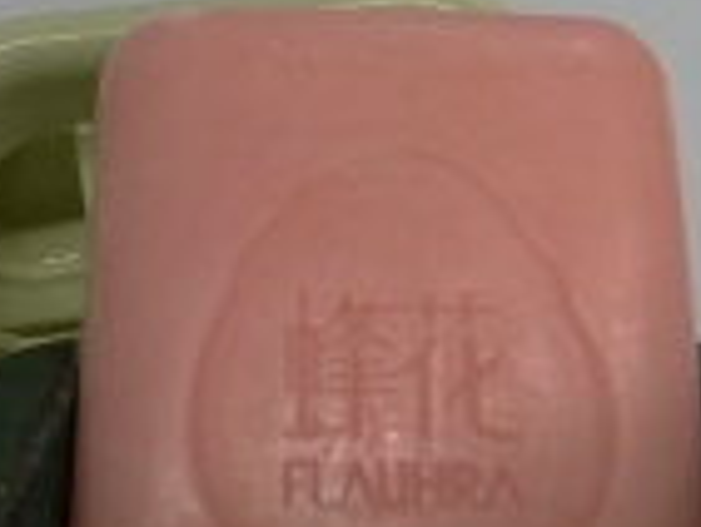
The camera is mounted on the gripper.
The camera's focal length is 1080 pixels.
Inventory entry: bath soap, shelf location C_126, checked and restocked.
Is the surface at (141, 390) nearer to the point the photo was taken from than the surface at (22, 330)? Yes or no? yes
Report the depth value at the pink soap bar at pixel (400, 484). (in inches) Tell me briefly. Measured from the camera, the pink soap bar at pixel (400, 484) is 3.2 in away.
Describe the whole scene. A pink bar with rounded corners fills most of the view, stamped with Chinese characters and Latin letters inside a curved outline. Behind it on the left is a glossy pale green object, and dark areas show near the lower edges. The image is somewhat blurry.
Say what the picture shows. The picture shows a close view of a pink soap bar with embossed lettering, in front of a shiny light green object.
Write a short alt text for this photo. Close-up of an embossed pink soap bar
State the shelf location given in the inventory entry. C_126
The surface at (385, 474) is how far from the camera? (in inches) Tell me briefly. From where the picture was taken, the surface at (385, 474) is about 3.2 in away.
